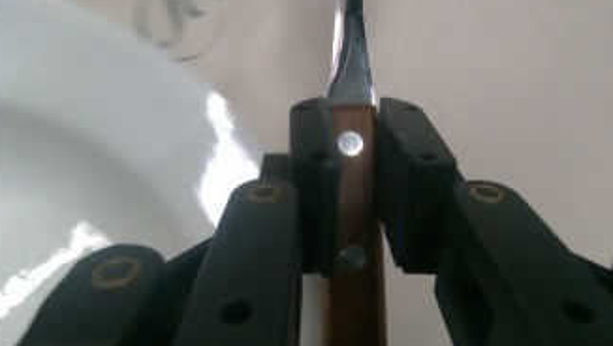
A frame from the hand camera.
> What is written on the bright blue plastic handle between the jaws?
The handle is brown wood, not blue plastic.
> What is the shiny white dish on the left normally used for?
Serving food
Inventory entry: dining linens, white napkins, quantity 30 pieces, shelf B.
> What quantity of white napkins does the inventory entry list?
The entry lists 30 pieces.
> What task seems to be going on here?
The gripper seems to be picking up or placing a piece of cutlery next to a plate.
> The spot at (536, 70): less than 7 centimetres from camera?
no
